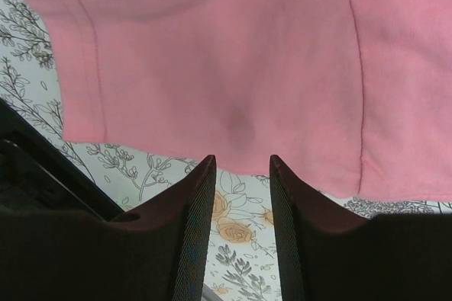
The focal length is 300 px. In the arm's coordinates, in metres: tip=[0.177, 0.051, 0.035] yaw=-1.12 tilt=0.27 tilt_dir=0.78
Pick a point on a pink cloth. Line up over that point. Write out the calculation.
Pink cloth: at (330, 53)
Where the gripper would land: (246, 127)
Error right in the image ≈ 0.039 m
Error up in the image ≈ 0.047 m
Image right, in the arm's axes = (cos(yaw), sin(yaw)) = (cos(-1.12), sin(-1.12)) = (0.436, -0.900)
Image up, in the arm's axes = (-sin(yaw), cos(yaw)) = (0.900, 0.436)
Move = error right · image right + error up · image up = 0.039 · (0.436, -0.900) + 0.047 · (0.900, 0.436) = (0.059, -0.015) m
Goal = tip + move = (0.177, 0.051) + (0.059, -0.015) = (0.236, 0.036) m
Distance to move = √(0.059² + (-0.015)²) = 0.061 m
Lined up already (within 0.02 m)? 0.061 ≥ 0.02, so no
